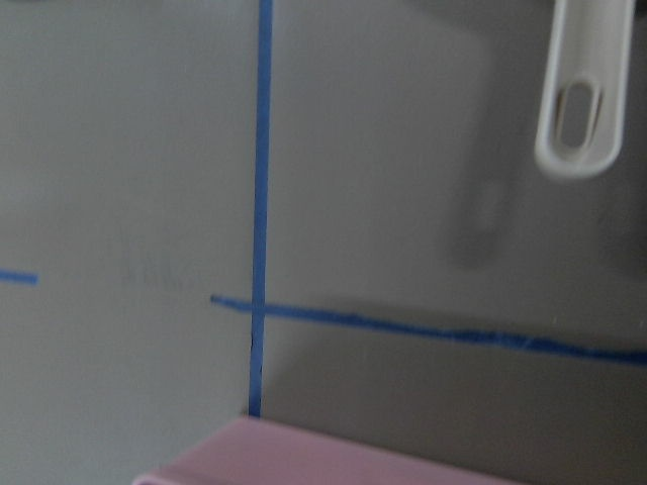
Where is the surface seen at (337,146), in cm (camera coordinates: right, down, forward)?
(0.9, -6.5, 30.8)

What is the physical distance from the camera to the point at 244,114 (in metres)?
0.325

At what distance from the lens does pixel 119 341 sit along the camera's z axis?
14.94 inches

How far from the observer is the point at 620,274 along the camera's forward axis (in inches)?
10.48

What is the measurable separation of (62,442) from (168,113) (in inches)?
11.87

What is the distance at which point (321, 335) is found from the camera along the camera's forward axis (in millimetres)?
326

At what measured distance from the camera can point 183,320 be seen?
0.359 m

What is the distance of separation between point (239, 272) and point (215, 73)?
141mm

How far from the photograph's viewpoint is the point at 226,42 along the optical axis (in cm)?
32.4

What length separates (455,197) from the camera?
289 mm

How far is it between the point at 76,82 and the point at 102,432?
28.8 centimetres

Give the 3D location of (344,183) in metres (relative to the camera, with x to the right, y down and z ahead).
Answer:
(0.013, -0.041, 0.309)

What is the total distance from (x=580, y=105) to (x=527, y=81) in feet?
0.106

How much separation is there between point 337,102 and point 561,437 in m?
0.250

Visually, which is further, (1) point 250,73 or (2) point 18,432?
(2) point 18,432

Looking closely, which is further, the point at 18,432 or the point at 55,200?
the point at 18,432

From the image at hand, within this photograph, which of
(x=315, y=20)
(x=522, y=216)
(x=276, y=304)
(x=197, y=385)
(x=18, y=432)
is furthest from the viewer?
(x=18, y=432)

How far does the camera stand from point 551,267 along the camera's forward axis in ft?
0.908

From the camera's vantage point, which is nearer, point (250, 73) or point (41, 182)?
point (250, 73)

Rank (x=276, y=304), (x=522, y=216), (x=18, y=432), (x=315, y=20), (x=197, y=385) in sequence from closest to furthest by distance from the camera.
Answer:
(x=522, y=216) < (x=315, y=20) < (x=276, y=304) < (x=197, y=385) < (x=18, y=432)

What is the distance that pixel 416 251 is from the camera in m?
0.300

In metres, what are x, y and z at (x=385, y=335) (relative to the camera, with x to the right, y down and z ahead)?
(0.041, 0.060, 0.312)

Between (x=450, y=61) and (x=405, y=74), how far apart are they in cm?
2.7
